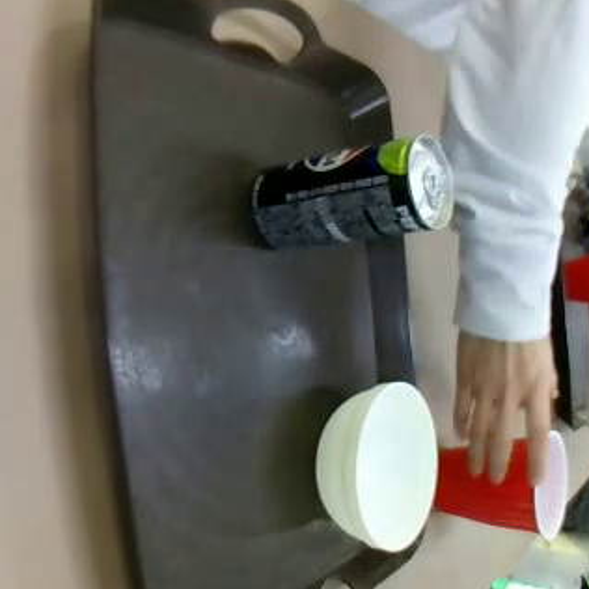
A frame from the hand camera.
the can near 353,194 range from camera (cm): 36.2
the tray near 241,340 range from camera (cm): 41.2
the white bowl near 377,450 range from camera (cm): 42.0
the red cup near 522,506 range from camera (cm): 49.4
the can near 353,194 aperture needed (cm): 5.3
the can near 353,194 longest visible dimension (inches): 4.7
